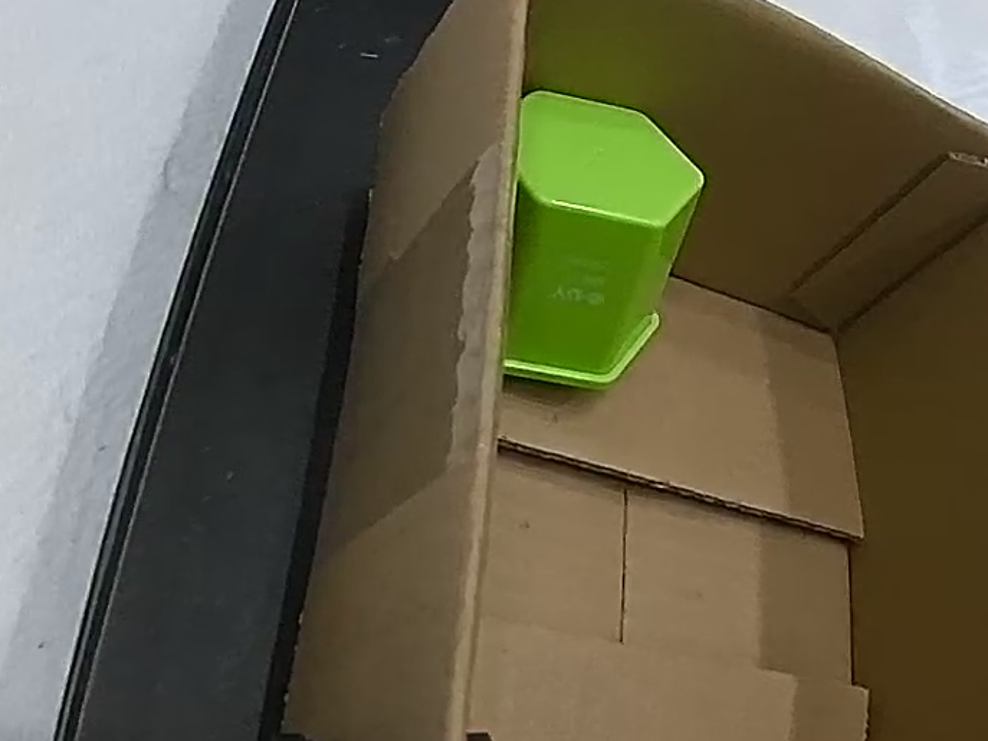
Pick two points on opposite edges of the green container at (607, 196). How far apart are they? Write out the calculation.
Actual span ≈ 6.3 cm
Edge pixels: (596, 387), (613, 106)
Span in pixels = sqrt((613 - 596)^2 + (387 - 106)^2) = 282 px
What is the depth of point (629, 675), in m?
0.231
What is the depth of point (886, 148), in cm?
22.3
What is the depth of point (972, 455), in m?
0.231
